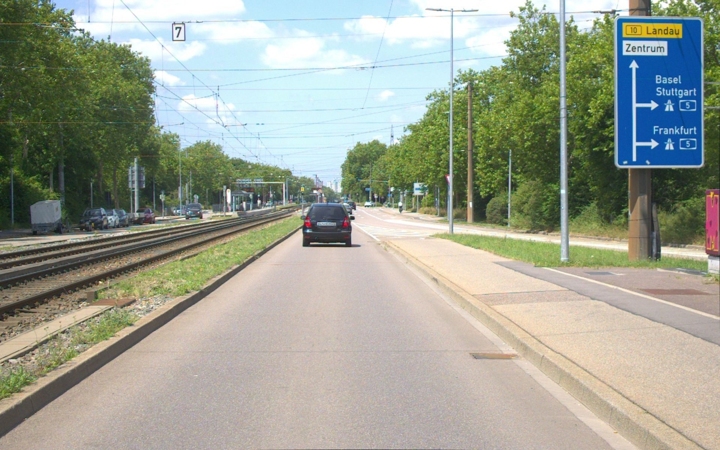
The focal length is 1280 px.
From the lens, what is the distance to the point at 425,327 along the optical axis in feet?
51.7

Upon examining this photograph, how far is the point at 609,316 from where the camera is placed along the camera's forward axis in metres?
15.0

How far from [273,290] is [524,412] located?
13.2 m

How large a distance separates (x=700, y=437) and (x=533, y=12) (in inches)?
2873

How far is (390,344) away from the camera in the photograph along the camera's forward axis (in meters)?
14.1

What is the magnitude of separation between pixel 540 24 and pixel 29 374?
2790 inches

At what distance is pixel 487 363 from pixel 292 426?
3.97 metres

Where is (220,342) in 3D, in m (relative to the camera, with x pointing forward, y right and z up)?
(13.91, -1.48, -1.31)

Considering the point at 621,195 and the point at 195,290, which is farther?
the point at 621,195

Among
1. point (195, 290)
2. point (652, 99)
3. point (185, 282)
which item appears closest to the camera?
point (195, 290)

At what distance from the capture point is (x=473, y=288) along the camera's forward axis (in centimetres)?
2064

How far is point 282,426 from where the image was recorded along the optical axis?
344 inches

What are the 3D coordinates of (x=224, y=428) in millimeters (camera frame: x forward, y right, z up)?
(8739, -908, -1403)

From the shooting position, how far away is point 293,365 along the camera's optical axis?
12.1 meters

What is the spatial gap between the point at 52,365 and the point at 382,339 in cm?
470

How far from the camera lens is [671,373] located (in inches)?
401

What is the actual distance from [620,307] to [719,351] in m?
4.59

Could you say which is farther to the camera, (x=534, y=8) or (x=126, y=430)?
(x=534, y=8)

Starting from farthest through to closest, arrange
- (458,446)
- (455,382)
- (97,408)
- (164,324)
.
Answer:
1. (164,324)
2. (455,382)
3. (97,408)
4. (458,446)

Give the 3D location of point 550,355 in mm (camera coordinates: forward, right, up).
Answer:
(11916, 1788, -1247)

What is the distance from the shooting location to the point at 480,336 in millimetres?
14720

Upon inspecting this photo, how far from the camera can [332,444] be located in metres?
8.13

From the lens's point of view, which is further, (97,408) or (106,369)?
(106,369)
